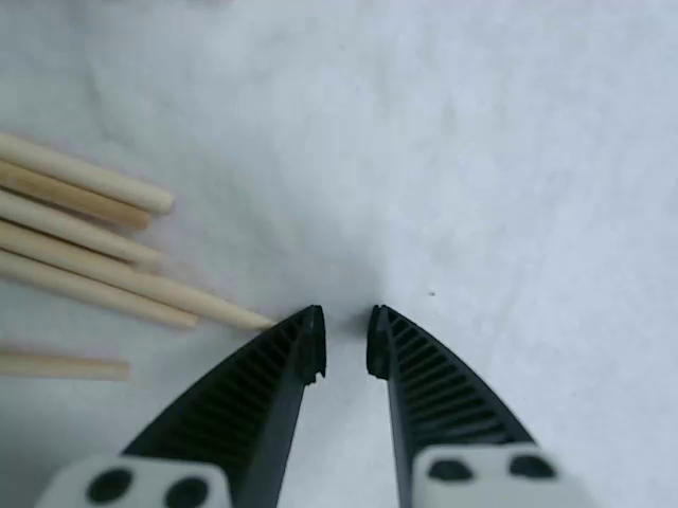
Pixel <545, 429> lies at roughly 0.18 m from the camera.
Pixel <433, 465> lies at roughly 0.07 m from the camera.
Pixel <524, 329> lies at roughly 0.16 m from the camera.
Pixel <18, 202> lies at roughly 0.12 m from the camera.
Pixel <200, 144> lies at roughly 0.13 m from the camera.
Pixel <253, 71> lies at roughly 0.13 m from the camera.
